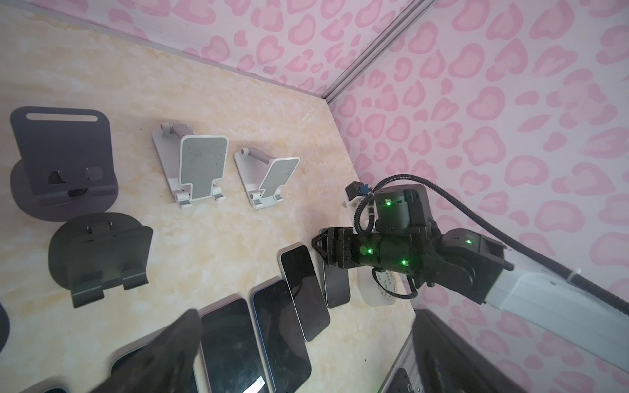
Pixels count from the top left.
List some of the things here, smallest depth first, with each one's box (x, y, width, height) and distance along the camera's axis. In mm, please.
dark gray phone stand: [48, 213, 105, 95]; 186 mm
black smartphone: [200, 298, 69, 95]; 289 mm
white phone stand: [152, 123, 77, 85]; 290 mm
black smartphone: [252, 280, 59, 113]; 339 mm
black smartphone: [280, 245, 50, 97]; 411 mm
white phone stand: [234, 147, 66, 62]; 436 mm

